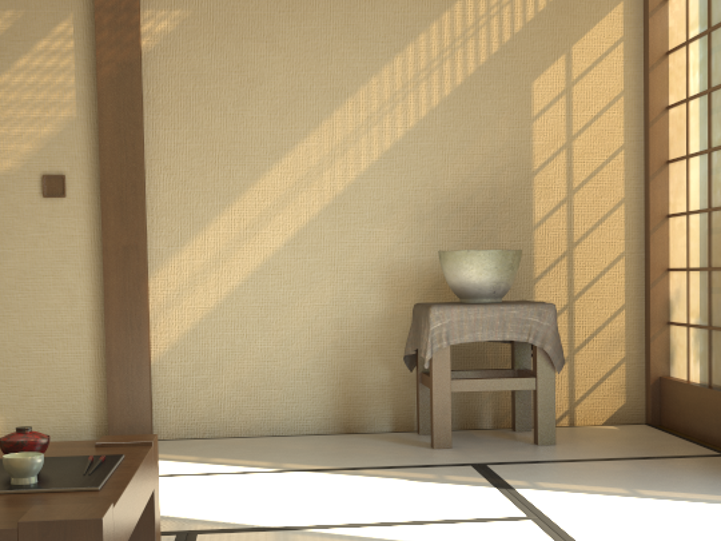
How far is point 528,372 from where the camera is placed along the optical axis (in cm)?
516

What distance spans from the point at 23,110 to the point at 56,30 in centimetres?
38

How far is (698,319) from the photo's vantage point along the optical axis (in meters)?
5.13

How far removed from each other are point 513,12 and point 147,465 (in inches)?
140

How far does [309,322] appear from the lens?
545cm

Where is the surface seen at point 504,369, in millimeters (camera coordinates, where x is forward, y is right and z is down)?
(5325, 650, 447)

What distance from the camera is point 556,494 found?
3777mm

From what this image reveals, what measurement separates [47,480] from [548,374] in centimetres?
297

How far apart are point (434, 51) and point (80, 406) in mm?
2283

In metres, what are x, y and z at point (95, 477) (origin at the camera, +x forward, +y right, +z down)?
(2.25, -0.50, 0.39)

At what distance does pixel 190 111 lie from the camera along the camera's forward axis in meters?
5.41

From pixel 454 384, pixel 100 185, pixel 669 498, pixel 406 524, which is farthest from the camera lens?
pixel 100 185

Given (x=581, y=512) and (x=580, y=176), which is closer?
(x=581, y=512)

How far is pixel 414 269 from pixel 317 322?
514 millimetres

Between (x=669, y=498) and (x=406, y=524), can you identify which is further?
(x=669, y=498)

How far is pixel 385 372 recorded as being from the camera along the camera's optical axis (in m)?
5.47

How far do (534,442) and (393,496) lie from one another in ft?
4.16

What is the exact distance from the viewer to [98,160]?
17.6 ft

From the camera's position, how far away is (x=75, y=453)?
2620mm

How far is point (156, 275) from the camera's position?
5.39 m

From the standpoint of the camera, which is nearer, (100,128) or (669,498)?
(669,498)

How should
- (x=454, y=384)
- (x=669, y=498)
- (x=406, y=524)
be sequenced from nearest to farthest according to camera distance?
(x=406, y=524) < (x=669, y=498) < (x=454, y=384)

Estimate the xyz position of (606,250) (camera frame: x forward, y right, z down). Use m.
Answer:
(5.56, 1.16, -0.09)
